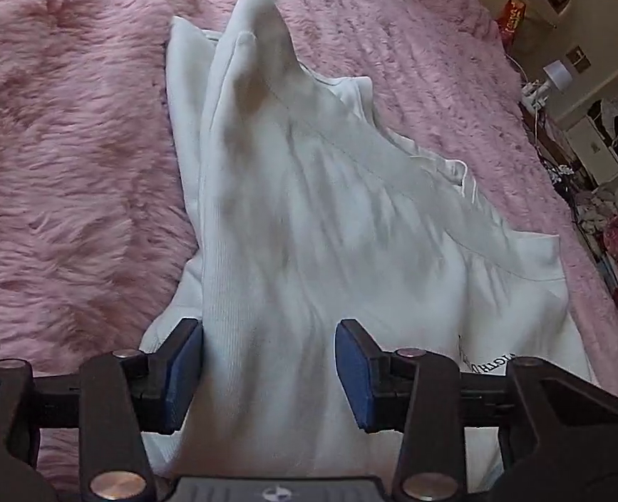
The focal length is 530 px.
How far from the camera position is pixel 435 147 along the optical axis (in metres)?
0.56

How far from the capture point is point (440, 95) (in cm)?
75.4

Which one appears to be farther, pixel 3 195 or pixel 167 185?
pixel 167 185

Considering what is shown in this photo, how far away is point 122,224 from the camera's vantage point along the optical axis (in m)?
0.19

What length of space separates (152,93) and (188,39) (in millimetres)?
53

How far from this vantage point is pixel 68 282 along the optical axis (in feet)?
0.51

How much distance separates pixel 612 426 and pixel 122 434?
7.4cm

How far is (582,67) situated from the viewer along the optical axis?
246.3 cm

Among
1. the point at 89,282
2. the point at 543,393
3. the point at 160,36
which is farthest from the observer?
the point at 160,36

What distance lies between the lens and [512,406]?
0.285 ft

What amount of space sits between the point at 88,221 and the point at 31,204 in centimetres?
2.2

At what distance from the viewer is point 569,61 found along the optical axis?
242.9cm

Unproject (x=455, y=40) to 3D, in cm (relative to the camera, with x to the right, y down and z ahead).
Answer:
(40.2, -55.9, 132.1)

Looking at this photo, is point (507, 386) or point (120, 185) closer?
point (507, 386)

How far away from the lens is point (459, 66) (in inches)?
46.86

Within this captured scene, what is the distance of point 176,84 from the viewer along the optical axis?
0.816 feet

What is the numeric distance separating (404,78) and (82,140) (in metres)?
0.50

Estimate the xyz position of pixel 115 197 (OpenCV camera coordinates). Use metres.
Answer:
(-0.073, -0.020, 0.191)

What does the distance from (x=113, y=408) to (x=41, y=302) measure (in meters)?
0.08

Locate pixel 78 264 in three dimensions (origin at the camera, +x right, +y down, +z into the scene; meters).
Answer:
(-0.075, 0.006, 0.163)

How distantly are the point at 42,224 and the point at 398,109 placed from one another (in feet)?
1.46

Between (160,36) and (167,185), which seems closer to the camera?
(167,185)

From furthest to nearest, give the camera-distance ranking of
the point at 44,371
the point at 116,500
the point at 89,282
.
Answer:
1. the point at 89,282
2. the point at 44,371
3. the point at 116,500
